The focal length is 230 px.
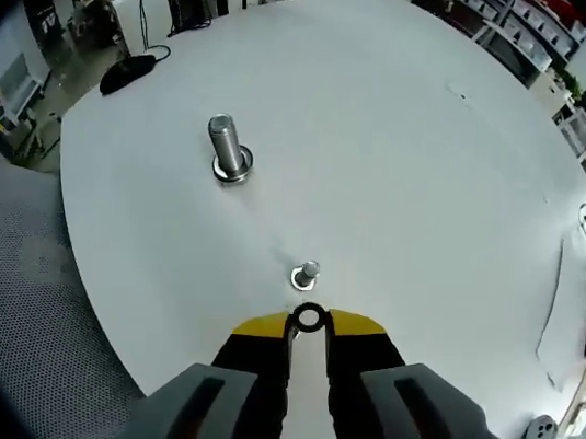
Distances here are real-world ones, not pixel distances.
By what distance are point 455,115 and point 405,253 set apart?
24.6 cm

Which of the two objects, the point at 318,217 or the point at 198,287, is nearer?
the point at 198,287

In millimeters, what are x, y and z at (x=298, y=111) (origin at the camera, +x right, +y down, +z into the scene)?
(6, -119, 232)

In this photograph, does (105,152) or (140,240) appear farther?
(105,152)

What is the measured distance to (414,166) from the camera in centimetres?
21.5

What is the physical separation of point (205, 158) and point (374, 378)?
217 mm

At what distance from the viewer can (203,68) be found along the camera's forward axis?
0.260 meters

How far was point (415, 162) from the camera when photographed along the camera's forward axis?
0.712ft

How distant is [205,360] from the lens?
0.479ft

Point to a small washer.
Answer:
[309, 318]

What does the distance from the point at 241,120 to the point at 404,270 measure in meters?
0.218

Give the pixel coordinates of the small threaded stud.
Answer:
(306, 273)

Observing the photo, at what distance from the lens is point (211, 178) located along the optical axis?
19.9cm

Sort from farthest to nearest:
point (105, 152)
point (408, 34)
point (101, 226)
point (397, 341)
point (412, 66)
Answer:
1. point (408, 34)
2. point (412, 66)
3. point (105, 152)
4. point (101, 226)
5. point (397, 341)

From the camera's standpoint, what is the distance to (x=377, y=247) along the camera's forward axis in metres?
0.184

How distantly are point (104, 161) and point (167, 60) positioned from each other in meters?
0.208

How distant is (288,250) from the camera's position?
0.181m

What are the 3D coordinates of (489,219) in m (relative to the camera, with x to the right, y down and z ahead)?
(0.232, 0.004, 0.199)

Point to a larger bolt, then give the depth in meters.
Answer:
[227,148], 0.158 meters

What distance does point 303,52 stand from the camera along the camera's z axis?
11.01 inches
